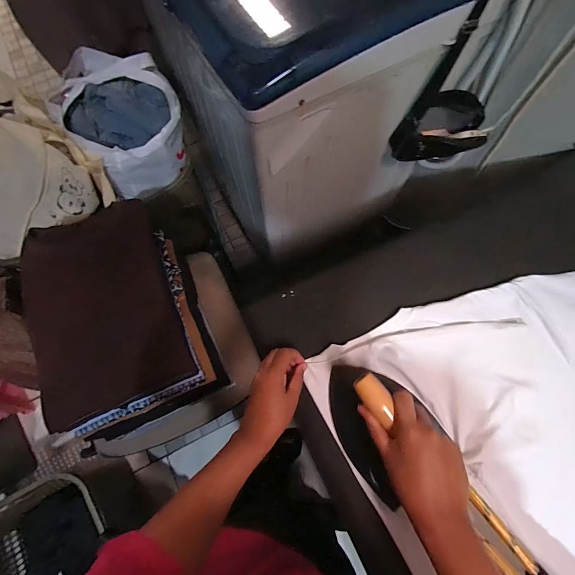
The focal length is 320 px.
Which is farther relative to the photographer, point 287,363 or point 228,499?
point 287,363

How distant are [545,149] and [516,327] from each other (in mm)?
438

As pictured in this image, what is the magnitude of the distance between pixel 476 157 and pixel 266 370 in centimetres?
77.5

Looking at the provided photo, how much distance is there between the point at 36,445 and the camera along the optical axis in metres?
1.269

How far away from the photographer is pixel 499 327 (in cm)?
49.6

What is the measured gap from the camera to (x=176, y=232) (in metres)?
0.840

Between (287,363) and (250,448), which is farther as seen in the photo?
(287,363)

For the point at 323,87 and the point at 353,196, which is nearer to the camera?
the point at 323,87

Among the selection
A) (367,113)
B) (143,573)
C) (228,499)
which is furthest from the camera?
(367,113)

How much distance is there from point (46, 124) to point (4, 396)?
897mm

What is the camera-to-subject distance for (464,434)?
459 millimetres

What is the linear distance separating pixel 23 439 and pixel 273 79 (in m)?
1.550

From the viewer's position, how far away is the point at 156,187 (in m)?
0.777

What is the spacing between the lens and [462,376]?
479mm

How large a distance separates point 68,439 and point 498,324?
1.456 metres

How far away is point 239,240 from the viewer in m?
1.394

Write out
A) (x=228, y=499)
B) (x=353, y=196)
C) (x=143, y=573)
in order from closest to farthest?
(x=143, y=573)
(x=228, y=499)
(x=353, y=196)

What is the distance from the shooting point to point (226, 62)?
43.8 centimetres

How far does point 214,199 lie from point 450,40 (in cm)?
104.5

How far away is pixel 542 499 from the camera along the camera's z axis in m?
0.457

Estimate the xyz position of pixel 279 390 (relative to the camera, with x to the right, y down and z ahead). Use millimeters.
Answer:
(-10, 140, 435)

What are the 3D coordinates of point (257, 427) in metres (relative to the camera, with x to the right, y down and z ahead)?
(-0.039, 0.184, 0.417)

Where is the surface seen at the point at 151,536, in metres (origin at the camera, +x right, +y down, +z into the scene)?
(-0.141, 0.258, 0.330)
